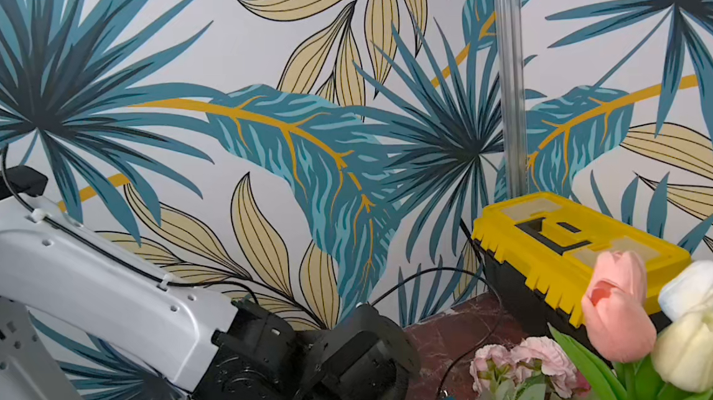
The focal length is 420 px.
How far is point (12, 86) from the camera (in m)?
0.534
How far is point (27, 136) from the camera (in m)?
0.555
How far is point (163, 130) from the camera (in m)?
0.616
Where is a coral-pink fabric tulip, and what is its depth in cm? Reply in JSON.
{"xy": [621, 329], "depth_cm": 22.6}
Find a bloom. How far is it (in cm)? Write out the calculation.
Position in the image: (687, 352)
Opposite edges: (688, 313), (688, 390)
Size in the image = 390 - 313 = 77 px
True size: about 4.0 cm
Depth = focal length * true size / size in the image = 420 * 4.0 / 77 = 21.8 cm
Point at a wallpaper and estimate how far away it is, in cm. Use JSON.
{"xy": [703, 109], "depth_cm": 55.4}
